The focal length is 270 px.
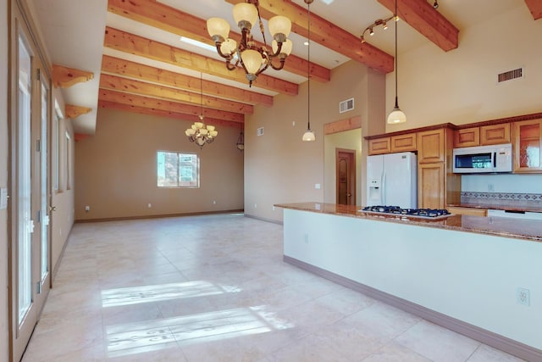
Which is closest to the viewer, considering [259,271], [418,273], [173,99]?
[418,273]

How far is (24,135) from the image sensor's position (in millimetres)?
2230

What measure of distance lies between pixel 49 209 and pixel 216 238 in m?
3.19

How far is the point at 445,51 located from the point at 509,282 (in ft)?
14.0

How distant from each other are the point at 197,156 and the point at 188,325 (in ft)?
27.5

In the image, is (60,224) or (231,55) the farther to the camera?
(60,224)

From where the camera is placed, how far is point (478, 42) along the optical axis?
14.4ft

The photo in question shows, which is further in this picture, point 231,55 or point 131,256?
point 131,256

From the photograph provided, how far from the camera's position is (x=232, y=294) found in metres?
3.00

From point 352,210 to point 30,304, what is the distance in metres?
3.29

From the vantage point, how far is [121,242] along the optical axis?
5617 millimetres

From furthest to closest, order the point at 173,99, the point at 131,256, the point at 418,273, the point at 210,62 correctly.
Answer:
1. the point at 173,99
2. the point at 210,62
3. the point at 131,256
4. the point at 418,273

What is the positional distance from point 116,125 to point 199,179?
322 centimetres

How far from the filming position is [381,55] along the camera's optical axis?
520 centimetres

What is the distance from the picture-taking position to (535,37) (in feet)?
12.6

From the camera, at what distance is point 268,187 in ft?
27.8

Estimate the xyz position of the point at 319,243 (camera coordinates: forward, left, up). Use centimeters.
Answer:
(360, -65, -84)

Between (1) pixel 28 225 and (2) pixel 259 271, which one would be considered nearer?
(1) pixel 28 225

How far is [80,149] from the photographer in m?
8.18

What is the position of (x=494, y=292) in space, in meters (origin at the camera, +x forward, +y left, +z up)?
(2.06, -1.71, -0.86)

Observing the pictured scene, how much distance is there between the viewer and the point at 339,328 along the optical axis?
2291 millimetres

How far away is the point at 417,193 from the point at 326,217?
2144 millimetres

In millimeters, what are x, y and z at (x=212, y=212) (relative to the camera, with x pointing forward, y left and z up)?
(10477, 2252, -1217)
